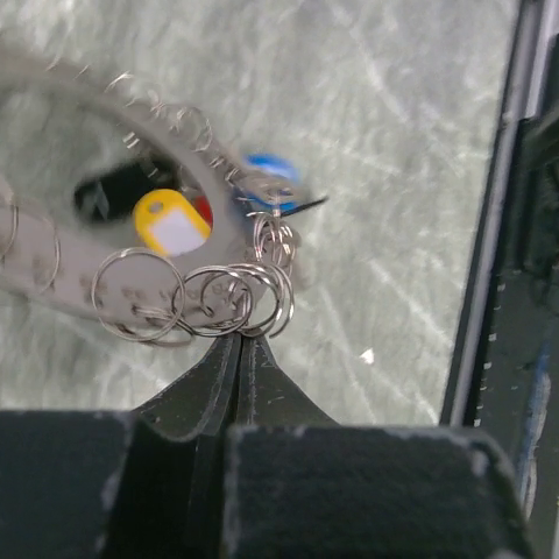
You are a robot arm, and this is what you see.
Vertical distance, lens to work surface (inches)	8
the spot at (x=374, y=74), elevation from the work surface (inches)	0
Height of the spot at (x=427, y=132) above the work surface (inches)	0
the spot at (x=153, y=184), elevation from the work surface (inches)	1
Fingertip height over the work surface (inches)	3
